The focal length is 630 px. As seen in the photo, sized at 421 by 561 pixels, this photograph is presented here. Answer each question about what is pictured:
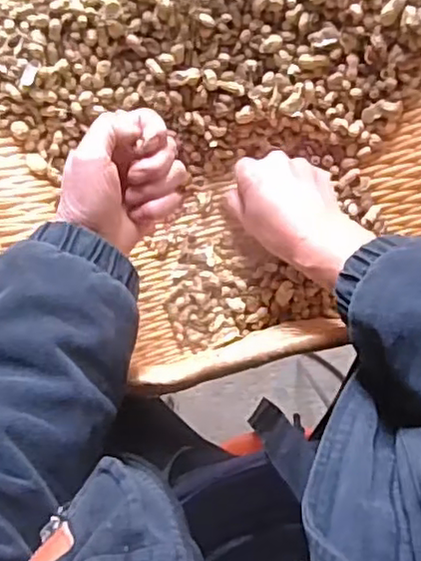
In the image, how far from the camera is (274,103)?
0.555 m

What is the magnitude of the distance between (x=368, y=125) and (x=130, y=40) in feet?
0.721

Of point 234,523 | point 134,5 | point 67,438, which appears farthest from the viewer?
point 134,5

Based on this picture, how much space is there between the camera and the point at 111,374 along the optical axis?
42.2 cm

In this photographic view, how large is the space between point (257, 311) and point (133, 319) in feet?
0.564

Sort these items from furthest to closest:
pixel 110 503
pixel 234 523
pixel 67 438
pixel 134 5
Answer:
pixel 134 5 > pixel 234 523 > pixel 67 438 > pixel 110 503

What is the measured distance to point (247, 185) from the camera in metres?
0.518

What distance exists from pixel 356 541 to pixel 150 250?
363 mm

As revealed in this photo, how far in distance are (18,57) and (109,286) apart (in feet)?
0.758

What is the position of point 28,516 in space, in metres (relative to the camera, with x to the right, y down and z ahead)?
(-0.096, 0.124, 0.338)

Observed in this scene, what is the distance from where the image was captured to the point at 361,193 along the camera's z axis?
0.567 meters

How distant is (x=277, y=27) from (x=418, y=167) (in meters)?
0.171

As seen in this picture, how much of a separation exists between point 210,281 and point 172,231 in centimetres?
6.1

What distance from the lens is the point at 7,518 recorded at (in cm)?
33.0

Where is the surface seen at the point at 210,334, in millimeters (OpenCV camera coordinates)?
(0, 50, 596)

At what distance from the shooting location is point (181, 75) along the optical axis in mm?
546

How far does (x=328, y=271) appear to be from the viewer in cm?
46.6

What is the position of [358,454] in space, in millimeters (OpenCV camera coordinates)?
(85, 99, 367)

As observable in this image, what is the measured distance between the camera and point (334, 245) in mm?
482

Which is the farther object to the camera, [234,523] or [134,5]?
[134,5]

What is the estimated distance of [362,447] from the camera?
373 millimetres

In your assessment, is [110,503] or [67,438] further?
[67,438]
